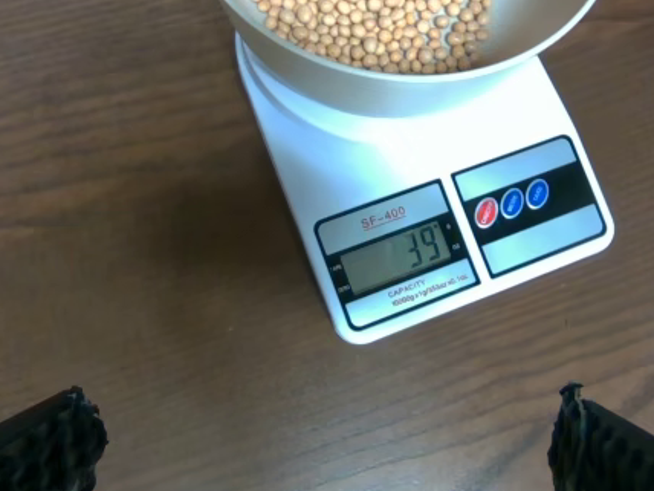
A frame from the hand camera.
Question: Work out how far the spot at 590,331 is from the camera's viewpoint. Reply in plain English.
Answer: The spot at 590,331 is at a depth of 251 millimetres.

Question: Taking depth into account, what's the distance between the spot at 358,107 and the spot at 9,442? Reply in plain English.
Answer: From the spot at 358,107 to the spot at 9,442 it is 164 millimetres.

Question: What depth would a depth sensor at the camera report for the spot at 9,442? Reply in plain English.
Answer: By my estimate, the spot at 9,442 is 74 millimetres from the camera.

